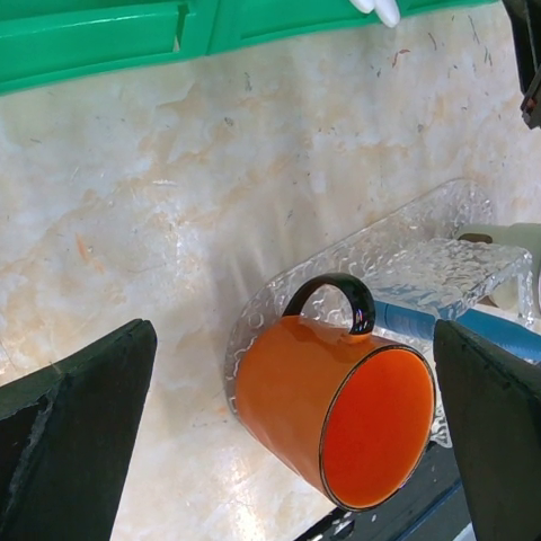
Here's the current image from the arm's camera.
Give the distance from the end effector fingertips to the green plastic compartmented bin at (46, 33). A rough figure will do. Use a full sentence. Right now, the green plastic compartmented bin at (46, 33) is 147 millimetres from the gripper tips.
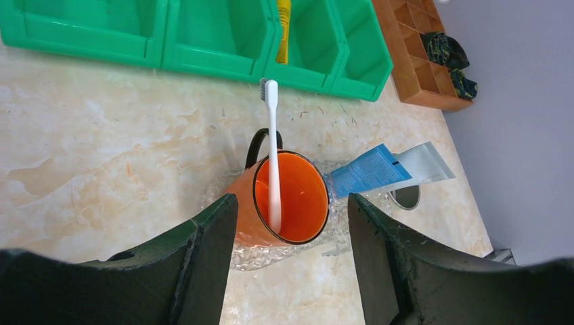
Give the distance from the end effector fingertips to the orange mug at (304, 187). A rough figure will do. Use a full sentence. Right now, the orange mug at (304, 187) is 165 millimetres from the gripper tips.
